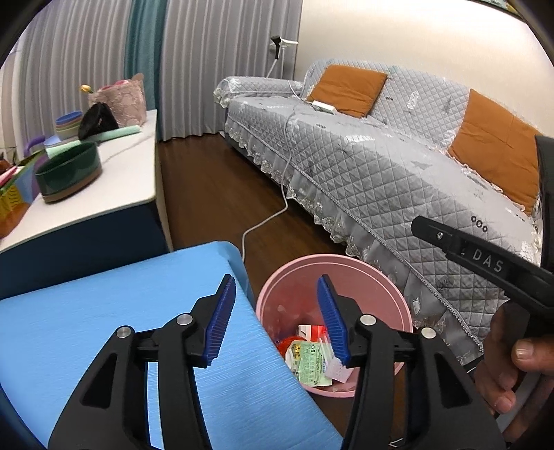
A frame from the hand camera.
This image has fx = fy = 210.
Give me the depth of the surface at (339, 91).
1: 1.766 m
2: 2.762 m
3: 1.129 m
3: 1.129 m
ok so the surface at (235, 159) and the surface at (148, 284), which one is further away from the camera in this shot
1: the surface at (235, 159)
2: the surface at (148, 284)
1: the surface at (235, 159)
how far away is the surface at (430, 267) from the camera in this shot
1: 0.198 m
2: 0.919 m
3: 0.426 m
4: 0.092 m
3: 0.426 m
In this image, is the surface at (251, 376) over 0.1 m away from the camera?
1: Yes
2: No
1: Yes
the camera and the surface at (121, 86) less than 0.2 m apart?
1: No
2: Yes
1: No
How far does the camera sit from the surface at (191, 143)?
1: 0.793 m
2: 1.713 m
2: 1.713 m
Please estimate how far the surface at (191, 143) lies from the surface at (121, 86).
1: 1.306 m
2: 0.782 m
1: 1.306 m
